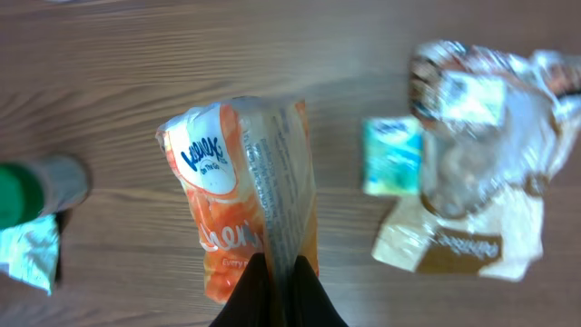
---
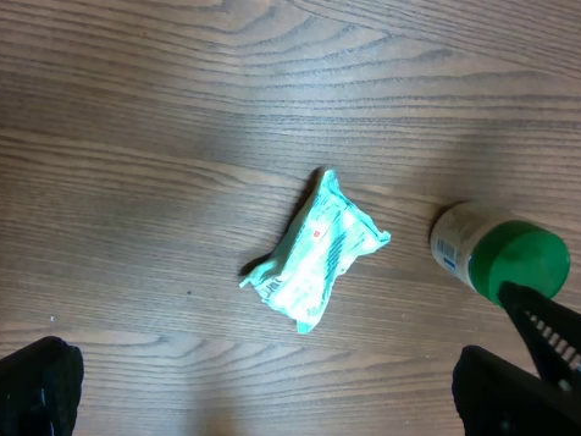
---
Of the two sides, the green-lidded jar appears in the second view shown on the right.
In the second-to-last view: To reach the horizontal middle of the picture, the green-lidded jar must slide right.
